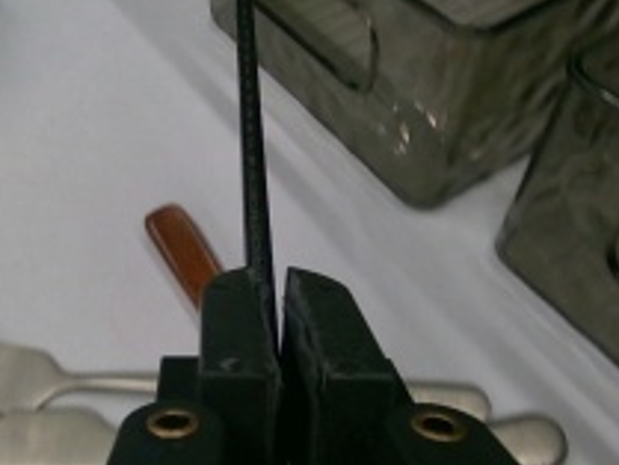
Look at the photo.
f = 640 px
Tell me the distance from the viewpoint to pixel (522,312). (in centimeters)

About 22 cm from the camera.

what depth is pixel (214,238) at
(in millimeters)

Roughly 231 mm.

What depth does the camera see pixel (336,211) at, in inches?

9 in from the camera.

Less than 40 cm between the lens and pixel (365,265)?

Yes

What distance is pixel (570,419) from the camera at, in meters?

0.20 m from the camera.

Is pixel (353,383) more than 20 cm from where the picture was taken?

No

